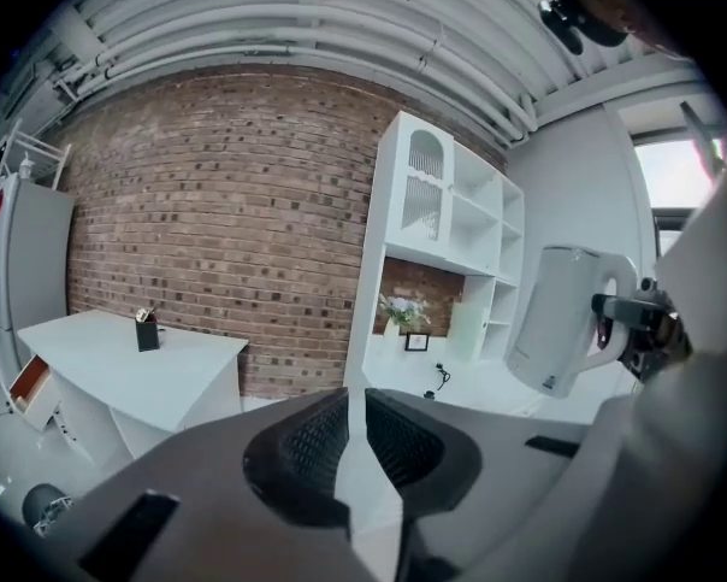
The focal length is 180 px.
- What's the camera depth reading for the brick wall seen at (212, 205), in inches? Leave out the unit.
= 28
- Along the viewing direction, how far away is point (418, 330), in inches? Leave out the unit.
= 44
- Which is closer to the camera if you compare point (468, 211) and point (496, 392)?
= point (496, 392)
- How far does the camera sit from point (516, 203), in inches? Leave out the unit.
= 39
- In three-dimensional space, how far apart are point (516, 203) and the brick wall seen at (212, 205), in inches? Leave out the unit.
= 74
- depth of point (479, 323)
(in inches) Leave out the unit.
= 35
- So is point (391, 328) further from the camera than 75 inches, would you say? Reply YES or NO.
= NO.
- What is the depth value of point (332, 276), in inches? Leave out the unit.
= 37
